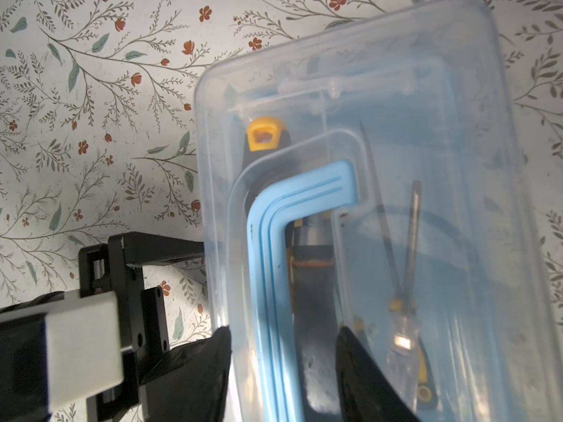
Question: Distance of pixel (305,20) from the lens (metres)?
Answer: 0.238 m.

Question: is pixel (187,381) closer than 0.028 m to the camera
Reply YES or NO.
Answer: NO.

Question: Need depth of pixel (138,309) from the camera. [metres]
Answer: 0.163 m.

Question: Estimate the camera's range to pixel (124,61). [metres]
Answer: 0.288 m.

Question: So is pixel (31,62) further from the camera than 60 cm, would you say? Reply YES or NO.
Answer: NO.

